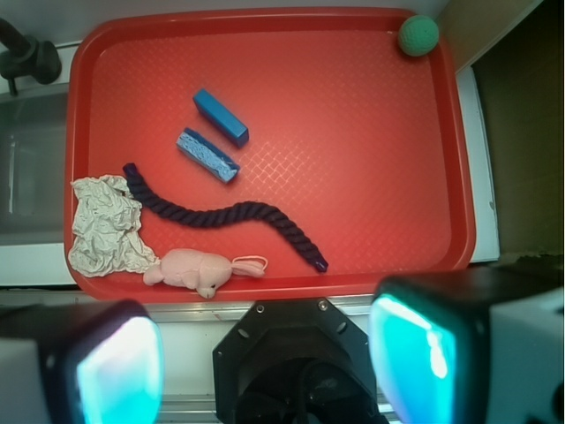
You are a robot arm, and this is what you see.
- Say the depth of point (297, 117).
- 30.3 cm.
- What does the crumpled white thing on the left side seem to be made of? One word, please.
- Paper
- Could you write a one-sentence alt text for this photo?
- A red tray by a sink holds a few small items, including a rope, a plush toy and a ball, seen from above a robot gripper.
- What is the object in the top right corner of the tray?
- A small green ball
